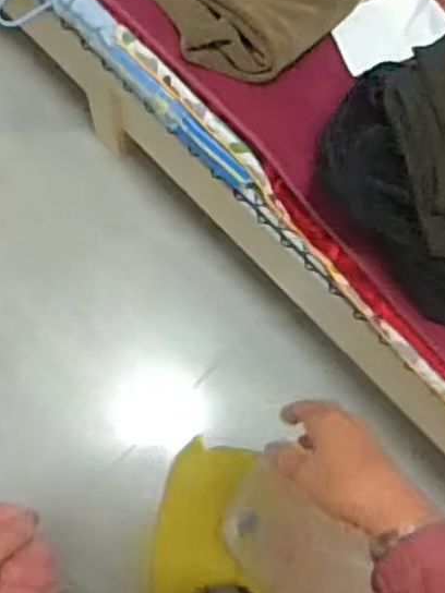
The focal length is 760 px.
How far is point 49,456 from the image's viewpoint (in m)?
1.271

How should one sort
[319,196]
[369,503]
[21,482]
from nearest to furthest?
[369,503] < [319,196] < [21,482]

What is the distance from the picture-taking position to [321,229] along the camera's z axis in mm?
909

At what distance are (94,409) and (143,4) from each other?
680 millimetres

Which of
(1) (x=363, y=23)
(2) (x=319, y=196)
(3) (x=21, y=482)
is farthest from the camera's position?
(3) (x=21, y=482)

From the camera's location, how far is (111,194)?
129.6 cm

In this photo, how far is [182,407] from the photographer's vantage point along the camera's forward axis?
1.327 meters

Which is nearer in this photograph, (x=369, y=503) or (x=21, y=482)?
(x=369, y=503)

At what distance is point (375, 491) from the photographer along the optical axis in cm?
53.1

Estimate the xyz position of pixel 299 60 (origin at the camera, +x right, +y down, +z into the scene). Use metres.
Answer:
(0.093, -0.289, 0.908)

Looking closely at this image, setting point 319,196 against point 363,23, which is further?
point 363,23

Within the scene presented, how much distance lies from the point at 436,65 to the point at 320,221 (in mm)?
215

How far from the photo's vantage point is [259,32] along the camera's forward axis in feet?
2.845

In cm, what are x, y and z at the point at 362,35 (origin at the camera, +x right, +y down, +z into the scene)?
(17.8, -33.5, 95.4)

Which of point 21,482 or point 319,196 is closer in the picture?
point 319,196

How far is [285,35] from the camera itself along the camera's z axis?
865 mm

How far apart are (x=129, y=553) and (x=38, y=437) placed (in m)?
0.236

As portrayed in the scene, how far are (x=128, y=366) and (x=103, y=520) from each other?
25.0 cm

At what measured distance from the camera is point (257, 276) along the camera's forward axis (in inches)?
51.88

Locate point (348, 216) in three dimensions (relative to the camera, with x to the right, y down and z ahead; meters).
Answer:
(0.137, -0.090, 0.839)

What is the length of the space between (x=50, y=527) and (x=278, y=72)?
0.822 metres

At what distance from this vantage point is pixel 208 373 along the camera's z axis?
4.376 feet

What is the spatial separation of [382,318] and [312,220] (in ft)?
0.467
